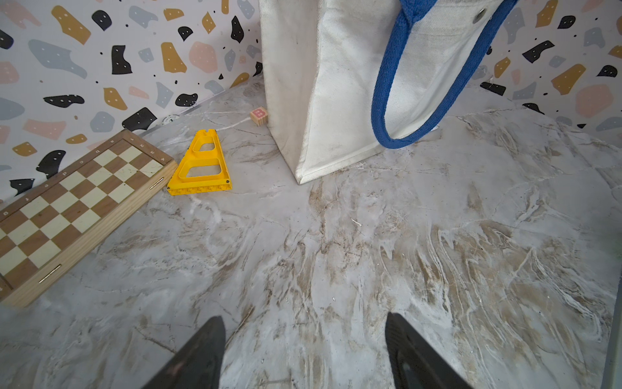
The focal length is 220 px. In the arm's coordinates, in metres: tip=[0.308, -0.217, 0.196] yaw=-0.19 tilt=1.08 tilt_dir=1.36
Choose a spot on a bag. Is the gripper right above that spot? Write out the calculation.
Bag: pixel (336, 84)
Where the gripper would land: (304, 350)
Gap right in the picture ≈ 0.037 m
Gap up in the picture ≈ 0.238 m
Picture right, in the arm's axes = (cos(yaw), sin(yaw)) = (cos(-0.19), sin(-0.19)) = (0.982, -0.189)
Picture up, in the arm's axes = (-sin(yaw), cos(yaw)) = (0.189, 0.982)
Move = gap right × picture right + gap up × picture up = 0.037 × (0.982, -0.189) + 0.238 × (0.189, 0.982) = (0.081, 0.227) m
Goal = tip + move = (0.308, -0.217) + (0.081, 0.227) = (0.389, 0.010) m
Distance to move = √(0.081² + 0.227²) = 0.241 m
Lined up (within 0.02 m)? 0.241 ≥ 0.02, so no
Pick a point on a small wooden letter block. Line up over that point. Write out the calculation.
Small wooden letter block: pixel (259, 116)
Where the gripper would land: (304, 350)
Gap right in the picture ≈ -0.088 m
Gap up in the picture ≈ 0.360 m
Picture right, in the arm's axes = (cos(yaw), sin(yaw)) = (cos(-0.19), sin(-0.19)) = (0.982, -0.189)
Picture up, in the arm's axes = (-sin(yaw), cos(yaw)) = (0.189, 0.982)
Move = gap right × picture right + gap up × picture up = -0.088 × (0.982, -0.189) + 0.360 × (0.189, 0.982) = (-0.018, 0.370) m
Goal = tip + move = (0.308, -0.217) + (-0.018, 0.370) = (0.290, 0.153) m
Distance to move = √((-0.018)² + 0.370²) = 0.370 m
Lined up already (within 0.02 m)? 0.370 ≥ 0.02, so no
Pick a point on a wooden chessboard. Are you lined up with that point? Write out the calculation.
Wooden chessboard: pixel (77, 209)
Where the gripper would land: (304, 350)
Gap right in the picture ≈ -0.308 m
Gap up in the picture ≈ 0.152 m
Picture right, in the arm's axes = (cos(yaw), sin(yaw)) = (cos(-0.19), sin(-0.19)) = (0.982, -0.189)
Picture up, in the arm's axes = (-sin(yaw), cos(yaw)) = (0.189, 0.982)
Move = gap right × picture right + gap up × picture up = -0.308 × (0.982, -0.189) + 0.152 × (0.189, 0.982) = (-0.274, 0.207) m
Goal = tip + move = (0.308, -0.217) + (-0.274, 0.207) = (0.034, -0.010) m
Distance to move = √((-0.274)² + 0.207²) = 0.343 m
Lined up (within 0.02 m)? 0.343 ≥ 0.02, so no
